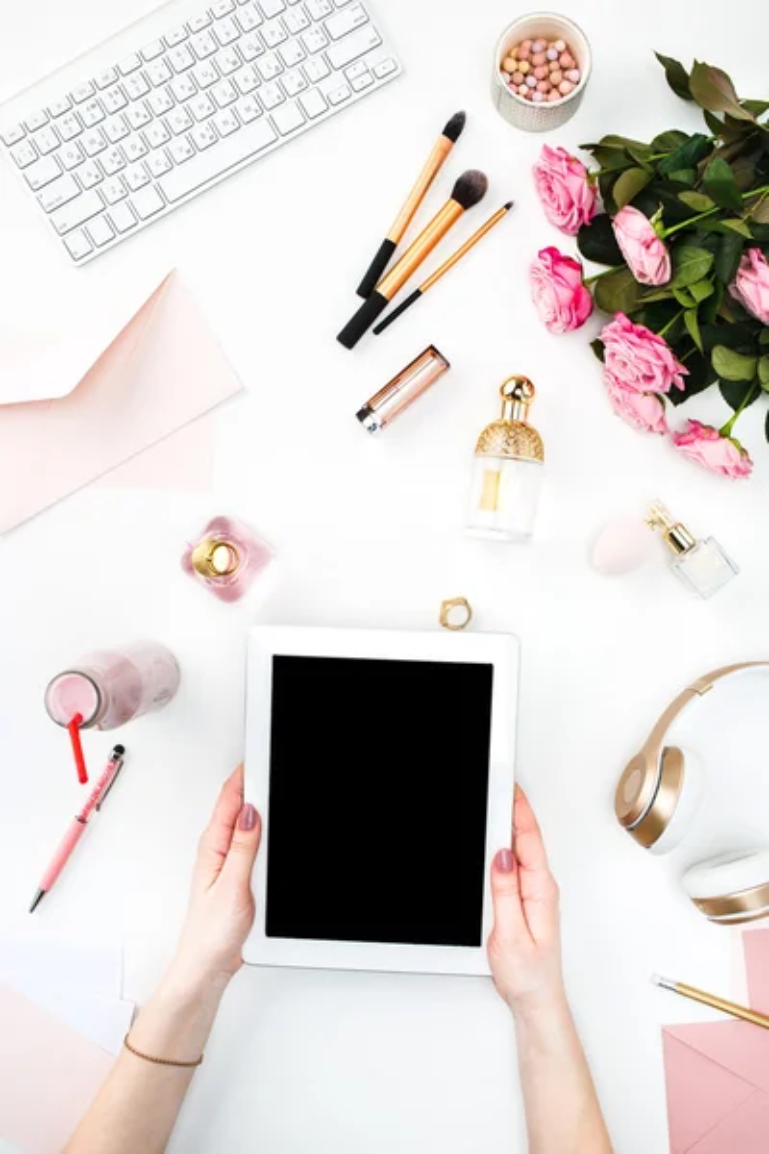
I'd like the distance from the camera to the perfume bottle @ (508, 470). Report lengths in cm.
Somewhere near 100.6 cm.

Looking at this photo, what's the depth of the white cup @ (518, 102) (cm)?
Roughly 99.0 cm from the viewpoint.

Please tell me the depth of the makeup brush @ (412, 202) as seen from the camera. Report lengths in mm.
The depth is 1022 mm.

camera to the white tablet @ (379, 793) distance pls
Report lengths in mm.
Somewhere near 1004 mm.

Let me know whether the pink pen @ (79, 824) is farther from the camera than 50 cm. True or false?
true

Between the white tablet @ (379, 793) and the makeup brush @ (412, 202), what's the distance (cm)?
My estimate is 43.9 cm.

